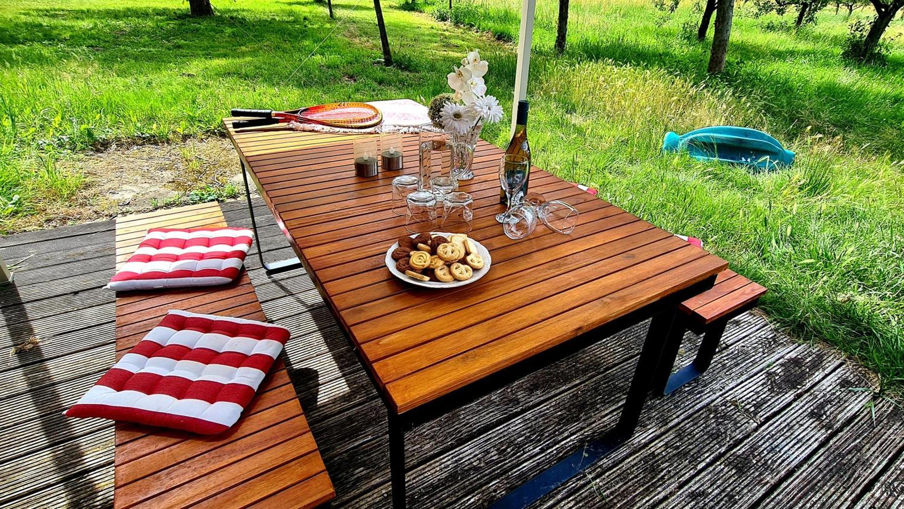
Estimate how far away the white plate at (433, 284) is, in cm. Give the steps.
Opposite edges: (384, 260), (491, 260)
Physical size ≈ 25.3 cm
Apparent size = 491 − 384 = 107 px
Focal length ≈ 460 px
Distance = focal length × physical size / apparent size = 460 × 25.3 / 107 = 108.8 cm
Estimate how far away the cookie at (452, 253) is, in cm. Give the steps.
Opposite edges: (436, 252), (465, 252)
Physical size ≈ 6.8 cm
Apparent size = 465 − 436 = 29 px
Distance = focal length × physical size / apparent size = 460 × 6.8 / 29 = 107.9 cm
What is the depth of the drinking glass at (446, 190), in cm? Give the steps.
Opposite edges: (430, 183), (458, 183)
Physical size ≈ 8.9 cm
Apparent size = 458 − 430 = 28 px
Distance = focal length × physical size / apparent size = 460 × 8.9 / 28 = 146.2 cm
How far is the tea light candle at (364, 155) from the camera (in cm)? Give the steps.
Opposite edges: (365, 137), (367, 177)
Physical size ≈ 15.1 cm
Apparent size = √((367 − 365)² + (177 − 137)²) = 40 px
Distance = focal length × physical size / apparent size = 460 × 15.1 / 40 = 173.7 cm
